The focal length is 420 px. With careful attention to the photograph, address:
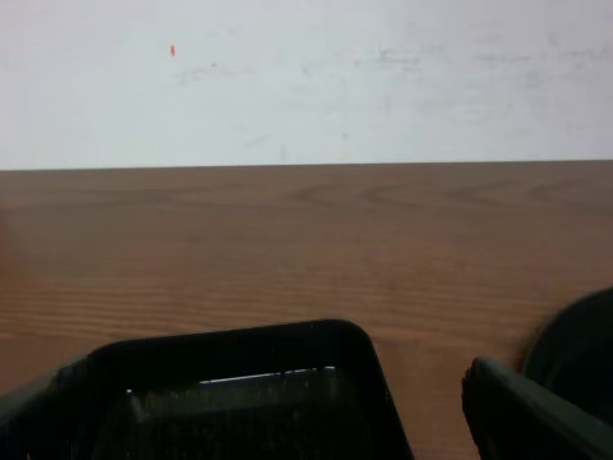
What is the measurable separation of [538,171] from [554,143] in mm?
57

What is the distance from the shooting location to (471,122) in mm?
588

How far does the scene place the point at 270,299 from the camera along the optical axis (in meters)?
0.368

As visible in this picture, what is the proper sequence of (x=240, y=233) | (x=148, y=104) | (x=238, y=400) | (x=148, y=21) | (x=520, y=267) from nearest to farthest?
(x=238, y=400) < (x=520, y=267) < (x=240, y=233) < (x=148, y=21) < (x=148, y=104)

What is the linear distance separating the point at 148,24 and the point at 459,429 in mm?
562

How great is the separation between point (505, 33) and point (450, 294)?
362mm

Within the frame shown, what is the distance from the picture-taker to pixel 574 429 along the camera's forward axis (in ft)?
0.214

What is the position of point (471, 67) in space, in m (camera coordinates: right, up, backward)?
(0.214, 0.212, -0.552)

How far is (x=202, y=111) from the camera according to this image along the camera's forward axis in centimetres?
58.7

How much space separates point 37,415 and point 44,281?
0.388 m

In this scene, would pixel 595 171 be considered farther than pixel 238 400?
Yes

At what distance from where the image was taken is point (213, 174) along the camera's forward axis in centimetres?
60.4

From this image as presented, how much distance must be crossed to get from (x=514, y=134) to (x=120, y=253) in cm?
54.0

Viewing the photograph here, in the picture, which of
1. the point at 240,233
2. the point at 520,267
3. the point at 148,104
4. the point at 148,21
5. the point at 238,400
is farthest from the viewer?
the point at 148,104

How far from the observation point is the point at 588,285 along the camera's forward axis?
14.91 inches

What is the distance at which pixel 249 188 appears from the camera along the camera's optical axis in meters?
0.559

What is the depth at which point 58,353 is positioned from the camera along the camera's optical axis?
31.6 cm

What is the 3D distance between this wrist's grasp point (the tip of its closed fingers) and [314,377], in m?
0.212

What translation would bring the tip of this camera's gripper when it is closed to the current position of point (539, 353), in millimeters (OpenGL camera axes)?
(167, -51, -199)

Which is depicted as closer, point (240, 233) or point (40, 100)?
point (240, 233)

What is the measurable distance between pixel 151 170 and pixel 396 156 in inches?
14.49

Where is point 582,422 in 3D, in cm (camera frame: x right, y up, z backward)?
(4.3, -3.0, -6.7)

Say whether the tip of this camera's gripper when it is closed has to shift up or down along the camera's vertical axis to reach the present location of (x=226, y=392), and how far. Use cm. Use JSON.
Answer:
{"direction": "down", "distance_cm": 7.8}

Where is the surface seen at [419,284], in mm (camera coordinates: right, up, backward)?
(102, -50, -385)

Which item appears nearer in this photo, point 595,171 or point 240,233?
point 240,233

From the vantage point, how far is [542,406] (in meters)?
0.073

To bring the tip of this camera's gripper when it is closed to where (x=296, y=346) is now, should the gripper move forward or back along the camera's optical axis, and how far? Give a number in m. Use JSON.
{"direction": "forward", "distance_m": 0.194}
